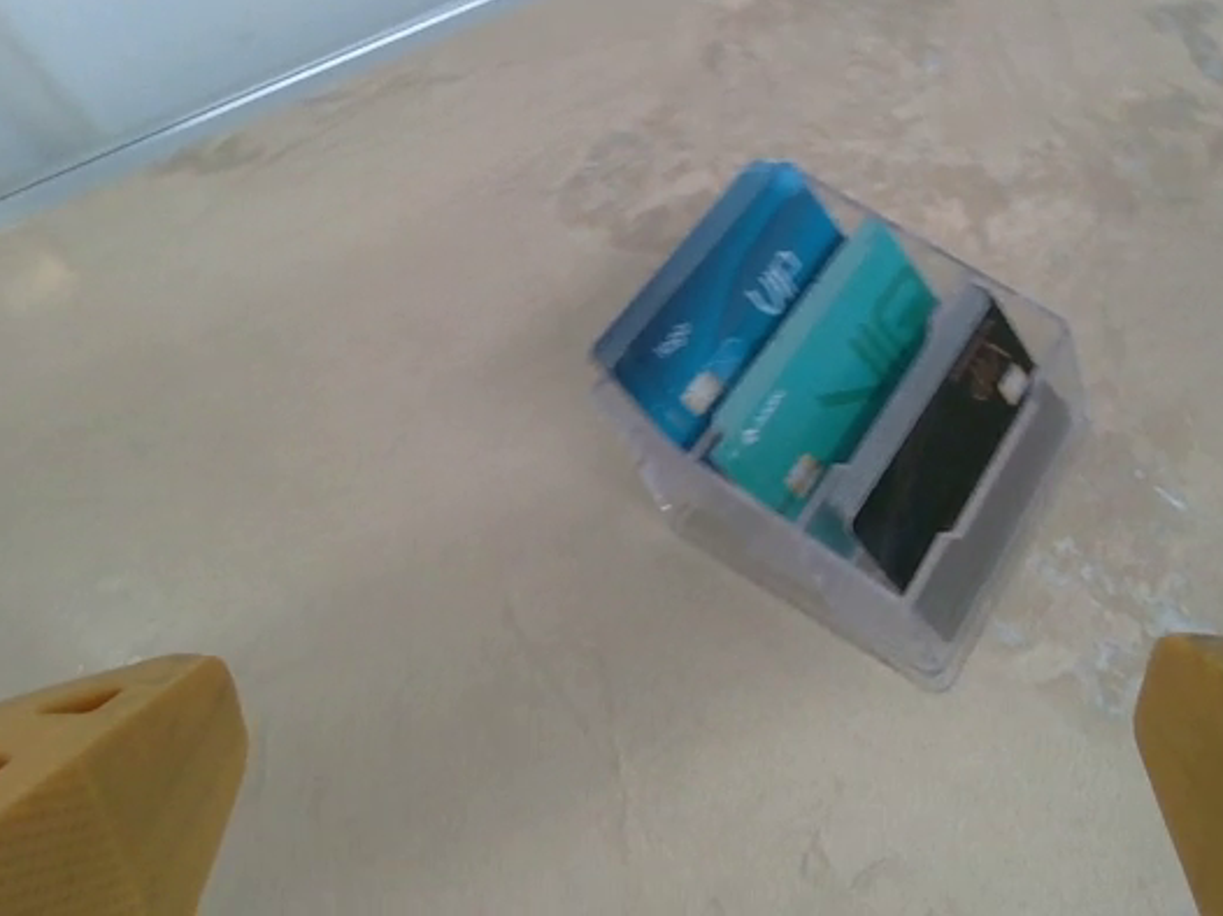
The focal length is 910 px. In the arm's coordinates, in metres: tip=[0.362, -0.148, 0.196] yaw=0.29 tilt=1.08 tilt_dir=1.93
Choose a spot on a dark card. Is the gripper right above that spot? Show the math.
Dark card: pixel (940, 442)
Where the gripper would land: (757, 870)
Error right in the image ~ 0.058 m
Error up in the image ~ 0.101 m
Image right, in the arm's axes = (cos(yaw), sin(yaw)) = (cos(0.29), sin(0.29)) = (0.958, 0.286)
Image up, in the arm's axes = (-sin(yaw), cos(yaw)) = (-0.286, 0.958)
Move = error right * image right + error up * image up = 0.058 * (0.958, 0.286) + 0.101 * (-0.286, 0.958) = (0.027, 0.113) m
New position = tip + move = (0.362, -0.148) + (0.027, 0.113) = (0.389, -0.035) m
Distance to move = sqrt(0.027**2 + 0.113**2) = 0.116 m
Lined up (within 0.02 m)? 0.116 >= 0.02, so no
